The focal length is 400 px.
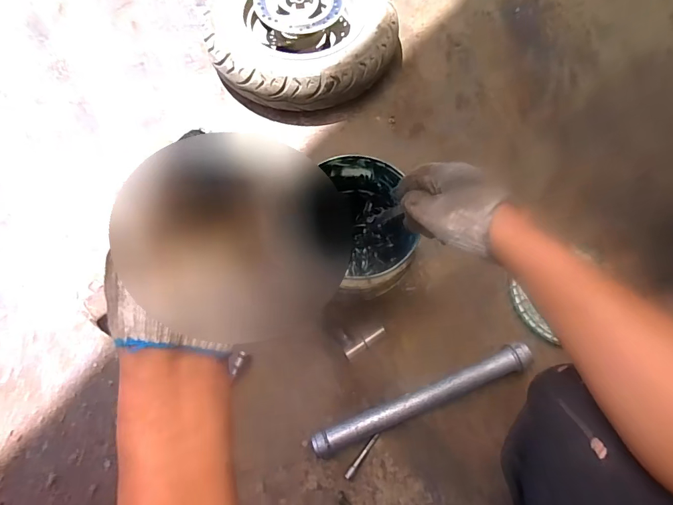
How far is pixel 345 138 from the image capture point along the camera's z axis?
0.826 m

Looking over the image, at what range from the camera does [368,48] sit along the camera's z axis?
31.85 inches

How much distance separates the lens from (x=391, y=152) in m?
0.822

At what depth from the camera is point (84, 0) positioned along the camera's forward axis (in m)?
0.991

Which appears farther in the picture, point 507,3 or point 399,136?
point 507,3

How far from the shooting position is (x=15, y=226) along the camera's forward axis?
775 mm

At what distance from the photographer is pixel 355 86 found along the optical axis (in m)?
0.819

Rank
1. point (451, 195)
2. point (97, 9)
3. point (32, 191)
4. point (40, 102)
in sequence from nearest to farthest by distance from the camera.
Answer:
point (451, 195), point (32, 191), point (40, 102), point (97, 9)

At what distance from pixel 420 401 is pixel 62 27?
115.1 cm

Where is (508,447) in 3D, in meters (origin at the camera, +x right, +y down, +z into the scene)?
(0.171, 0.193, 0.394)

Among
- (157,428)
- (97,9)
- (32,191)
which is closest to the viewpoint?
(157,428)

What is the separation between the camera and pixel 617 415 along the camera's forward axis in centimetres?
29.9

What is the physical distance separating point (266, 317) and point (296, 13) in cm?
64.3

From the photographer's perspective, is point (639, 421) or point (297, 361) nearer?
point (639, 421)

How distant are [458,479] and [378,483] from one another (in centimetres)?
12.7

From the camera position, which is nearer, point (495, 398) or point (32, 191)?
point (495, 398)

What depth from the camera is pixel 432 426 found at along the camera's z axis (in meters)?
0.649

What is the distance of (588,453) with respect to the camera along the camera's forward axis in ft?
1.083

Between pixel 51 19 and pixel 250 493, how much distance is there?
3.757ft

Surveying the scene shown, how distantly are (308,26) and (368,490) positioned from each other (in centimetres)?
85.4

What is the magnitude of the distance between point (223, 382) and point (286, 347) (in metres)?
0.402

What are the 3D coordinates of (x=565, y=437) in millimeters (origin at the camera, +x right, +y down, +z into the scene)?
(201, 163, 347)

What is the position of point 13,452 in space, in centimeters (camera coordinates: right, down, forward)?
(-49.8, 30.8, 61.1)
